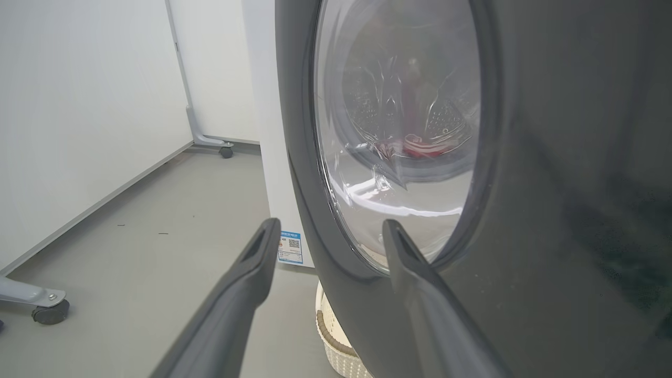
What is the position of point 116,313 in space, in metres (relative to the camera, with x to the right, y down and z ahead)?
(-0.486, 0.239, 0.550)

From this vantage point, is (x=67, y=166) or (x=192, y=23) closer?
(x=67, y=166)

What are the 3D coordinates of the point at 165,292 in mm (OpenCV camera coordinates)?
(-408, 208, 606)

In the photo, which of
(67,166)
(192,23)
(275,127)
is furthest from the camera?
(192,23)

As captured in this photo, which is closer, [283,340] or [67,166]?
[283,340]

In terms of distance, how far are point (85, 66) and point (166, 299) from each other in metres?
0.701

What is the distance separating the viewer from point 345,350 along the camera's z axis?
1.194 feet

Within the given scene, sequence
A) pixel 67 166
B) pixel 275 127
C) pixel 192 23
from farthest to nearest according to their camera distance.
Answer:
pixel 192 23 > pixel 67 166 > pixel 275 127

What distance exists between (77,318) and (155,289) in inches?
6.13

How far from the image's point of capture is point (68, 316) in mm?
535

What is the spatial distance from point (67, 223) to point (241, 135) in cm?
71.7

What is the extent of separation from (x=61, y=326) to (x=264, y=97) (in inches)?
25.42

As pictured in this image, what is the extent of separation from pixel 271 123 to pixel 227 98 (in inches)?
32.40

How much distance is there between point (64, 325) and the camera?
517 millimetres

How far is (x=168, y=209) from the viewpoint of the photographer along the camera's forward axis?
2.889 feet

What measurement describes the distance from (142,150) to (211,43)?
1.634 feet

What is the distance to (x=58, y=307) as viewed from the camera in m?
0.512

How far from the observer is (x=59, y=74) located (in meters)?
0.621

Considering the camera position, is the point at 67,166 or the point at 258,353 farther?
the point at 67,166

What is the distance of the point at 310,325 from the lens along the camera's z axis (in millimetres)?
552

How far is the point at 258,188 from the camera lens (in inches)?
40.14

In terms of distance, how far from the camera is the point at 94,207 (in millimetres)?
772

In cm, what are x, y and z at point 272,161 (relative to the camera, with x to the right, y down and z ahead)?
(-12.3, -8.4, 49.9)
